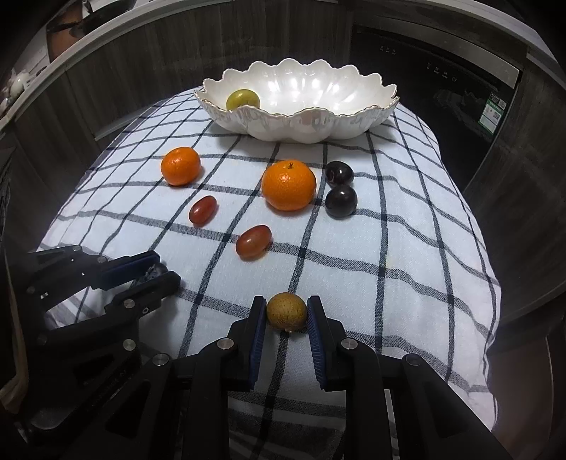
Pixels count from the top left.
Question: Please give distance of point 138,148 from point 110,281. Answer in millimeters. Tell me briefly.
Answer: I get 265 mm.

Question: Give the depth of point 411,322 relative to the camera. Answer in millimeters. Tell me briefly.
Answer: It's 121 mm away.

Question: Straight-line distance, point 417,169 to point 150,346? Answer in millimeters. Tell me briefly.
Answer: Just about 314 mm.

Question: How far off is point 150,346 from whoever took this picture? Answer in millimeters. Tell me briefly.
Answer: Depth: 121 mm.

